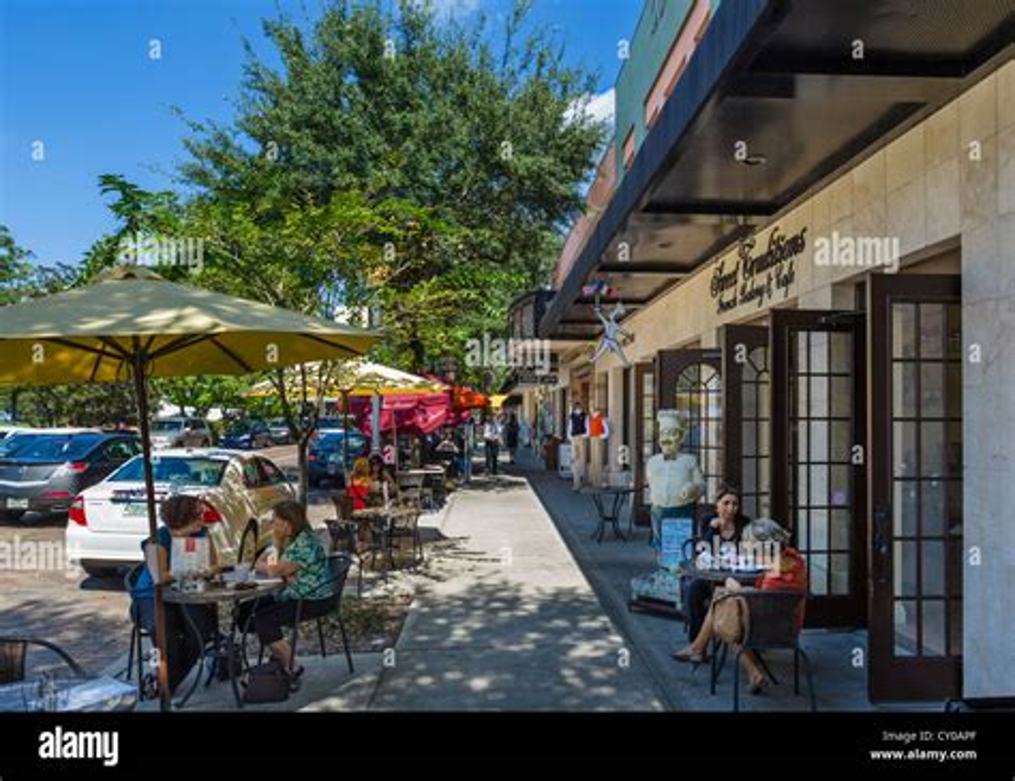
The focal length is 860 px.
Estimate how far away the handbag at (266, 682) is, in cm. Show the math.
Endpoints: (244, 684), (290, 684)
Real size ≈ 29.0 cm
Size in the image = 290 - 244 = 46 px
Distance = focal length · real size / size in the image = 860 · 29.0 / 46 = 542.2 cm
